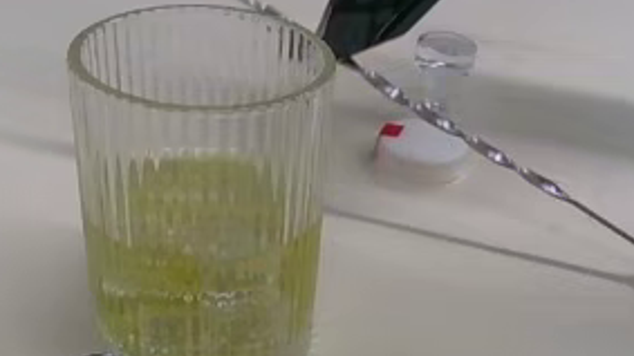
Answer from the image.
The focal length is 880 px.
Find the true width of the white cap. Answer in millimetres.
In reality, the white cap is 39 mm wide.
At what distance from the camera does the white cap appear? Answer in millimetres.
The distance from the camera to the white cap is 377 mm.
